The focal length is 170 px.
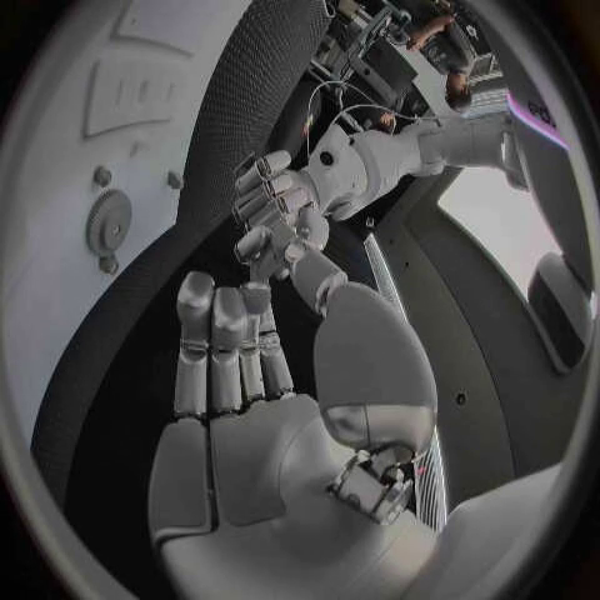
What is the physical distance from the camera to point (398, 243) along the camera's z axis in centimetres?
205.2

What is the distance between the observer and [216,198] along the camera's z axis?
408 mm

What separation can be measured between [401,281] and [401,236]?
600 mm

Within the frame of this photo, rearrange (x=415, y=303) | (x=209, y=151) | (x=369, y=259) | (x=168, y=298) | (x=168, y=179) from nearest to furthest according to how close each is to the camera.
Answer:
(x=168, y=179), (x=209, y=151), (x=168, y=298), (x=415, y=303), (x=369, y=259)

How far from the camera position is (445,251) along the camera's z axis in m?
1.331

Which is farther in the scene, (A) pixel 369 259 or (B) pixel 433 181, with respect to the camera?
(A) pixel 369 259

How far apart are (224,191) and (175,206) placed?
24.0cm

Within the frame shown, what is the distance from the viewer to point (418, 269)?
1.638 metres

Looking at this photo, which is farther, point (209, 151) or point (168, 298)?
point (168, 298)

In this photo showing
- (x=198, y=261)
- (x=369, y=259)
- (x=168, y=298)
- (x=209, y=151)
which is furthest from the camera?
(x=369, y=259)

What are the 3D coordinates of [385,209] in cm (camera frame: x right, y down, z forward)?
(151.7, -122.3, 244.7)

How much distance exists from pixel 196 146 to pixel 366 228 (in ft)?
9.721

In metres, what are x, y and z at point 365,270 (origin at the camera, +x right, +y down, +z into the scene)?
(0.977, -0.327, 2.218)

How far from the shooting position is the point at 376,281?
88.40 inches

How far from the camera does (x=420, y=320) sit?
1.440 metres

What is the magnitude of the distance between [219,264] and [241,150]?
60.3 cm

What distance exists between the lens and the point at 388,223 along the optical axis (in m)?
2.376

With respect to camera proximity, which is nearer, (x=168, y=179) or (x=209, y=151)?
(x=168, y=179)

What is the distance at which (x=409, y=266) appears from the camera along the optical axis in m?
1.770

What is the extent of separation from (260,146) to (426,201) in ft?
7.669

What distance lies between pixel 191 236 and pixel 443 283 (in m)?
1.961

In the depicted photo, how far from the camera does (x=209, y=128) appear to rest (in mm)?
205

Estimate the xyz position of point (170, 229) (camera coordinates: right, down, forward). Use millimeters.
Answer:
(-240, -108, 259)
